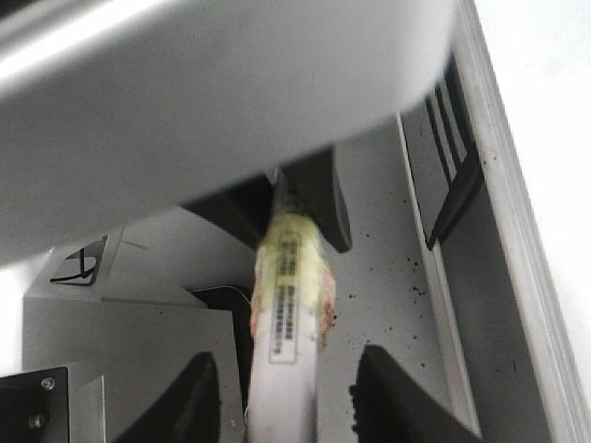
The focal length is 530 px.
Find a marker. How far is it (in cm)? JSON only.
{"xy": [284, 322], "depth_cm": 12.3}
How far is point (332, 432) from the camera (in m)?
1.05
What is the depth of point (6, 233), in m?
0.07
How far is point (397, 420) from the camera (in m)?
0.09
